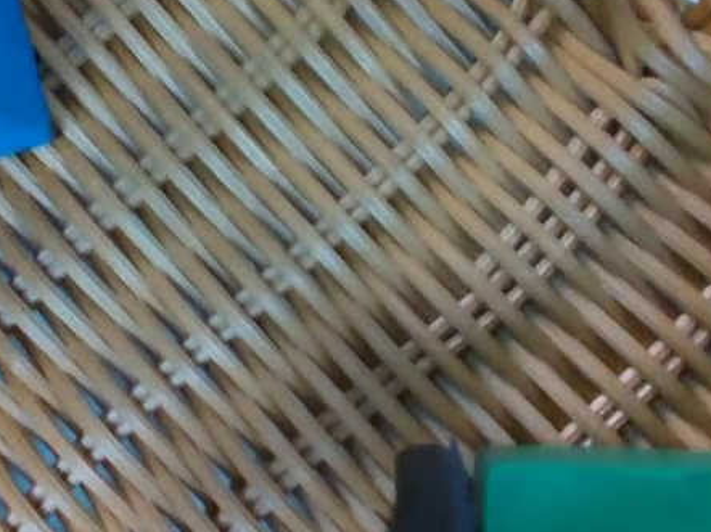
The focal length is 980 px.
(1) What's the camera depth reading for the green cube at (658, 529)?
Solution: approx. 3.7 in
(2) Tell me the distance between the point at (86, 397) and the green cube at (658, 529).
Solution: approx. 3.6 in
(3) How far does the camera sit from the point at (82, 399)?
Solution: approx. 5.9 in
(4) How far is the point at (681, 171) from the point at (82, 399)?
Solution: approx. 3.8 in
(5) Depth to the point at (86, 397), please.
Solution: approx. 6.0 in
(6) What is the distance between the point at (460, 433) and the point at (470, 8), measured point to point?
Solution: approx. 2.5 in
